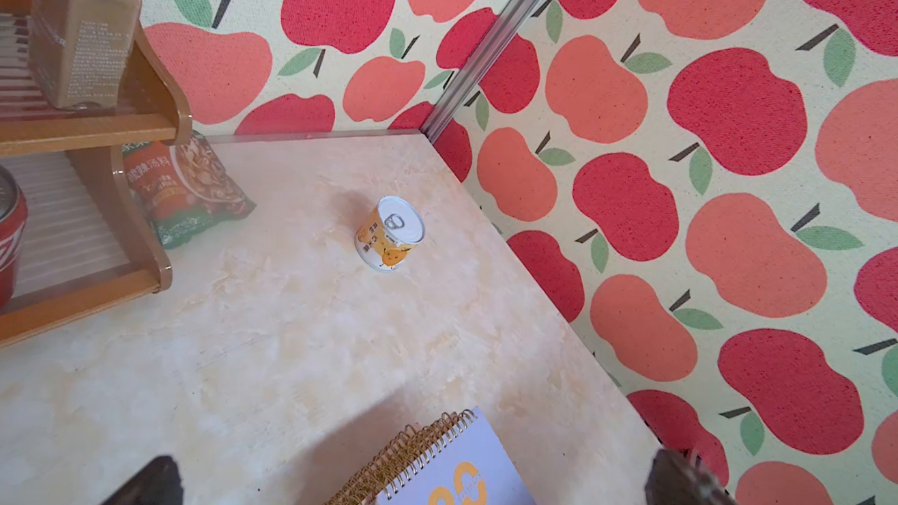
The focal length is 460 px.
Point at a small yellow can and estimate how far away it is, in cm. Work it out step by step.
Pixel: (389, 233)
Edges: (363, 259), (413, 208)
Size in pixels = √((413 - 363)² + (259 - 208)²) = 71 px
Actual size ≈ 9.1 cm
Distance from the camera = focal length · actual size / size in pixels = 460 · 9.1 / 71 = 59.0 cm
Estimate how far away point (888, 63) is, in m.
0.572
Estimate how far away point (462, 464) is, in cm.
40.1
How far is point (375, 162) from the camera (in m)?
0.768
